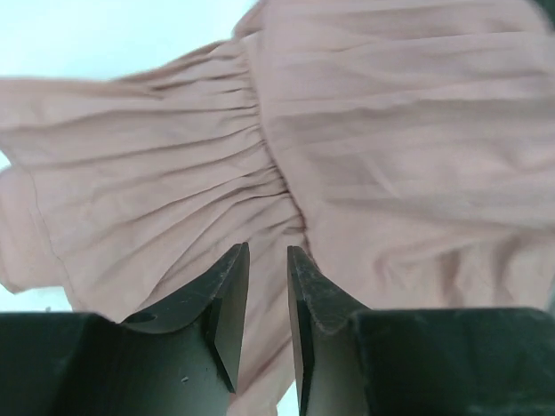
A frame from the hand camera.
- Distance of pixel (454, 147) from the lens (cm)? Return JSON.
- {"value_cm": 24.7}
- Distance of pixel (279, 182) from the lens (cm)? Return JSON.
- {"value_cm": 25.0}
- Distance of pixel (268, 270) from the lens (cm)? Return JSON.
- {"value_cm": 23.6}
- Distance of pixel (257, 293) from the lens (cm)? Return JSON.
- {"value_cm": 23.1}
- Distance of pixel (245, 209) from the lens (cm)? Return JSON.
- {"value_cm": 23.9}
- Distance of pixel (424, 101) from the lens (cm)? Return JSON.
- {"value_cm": 24.0}
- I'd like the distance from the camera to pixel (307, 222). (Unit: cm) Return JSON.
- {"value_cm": 24.1}
